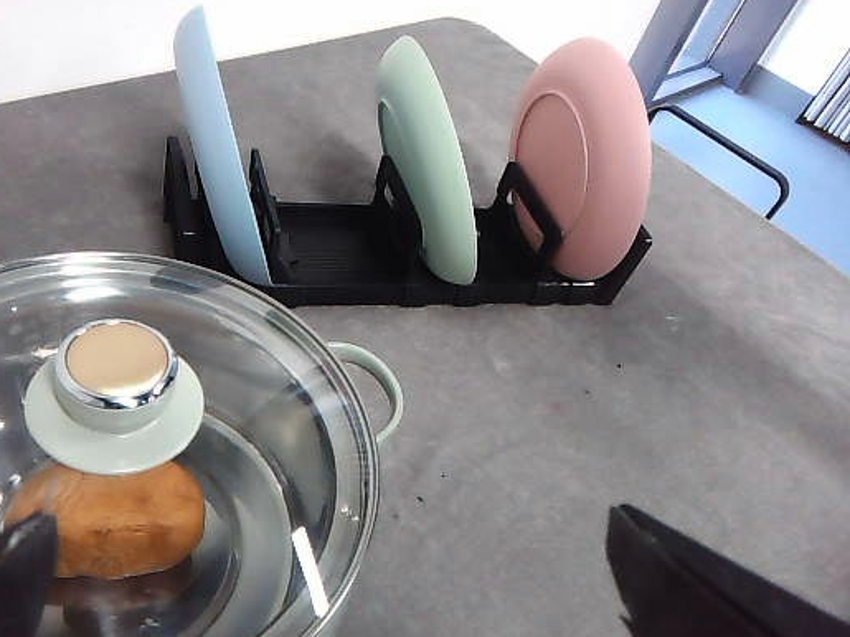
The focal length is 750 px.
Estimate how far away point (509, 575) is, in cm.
49.1
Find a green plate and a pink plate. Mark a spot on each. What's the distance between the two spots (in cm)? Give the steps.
Green plate: at (429, 160), depth ≈ 53.8 cm
Pink plate: at (583, 152), depth ≈ 58.1 cm
Difference in the image plane ≈ 12.4 cm
Depth difference = 58.1 − 53.8 = 4.3 cm
Distance = √(difference in the image plane² + depth difference²) = √(12.4² + 4.3²) = 13.1 cm
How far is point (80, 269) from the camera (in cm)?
40.1
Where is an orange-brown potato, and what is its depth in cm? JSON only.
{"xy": [108, 519], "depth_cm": 35.5}
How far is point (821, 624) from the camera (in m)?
0.078
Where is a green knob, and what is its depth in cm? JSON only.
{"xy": [114, 386], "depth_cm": 28.7}
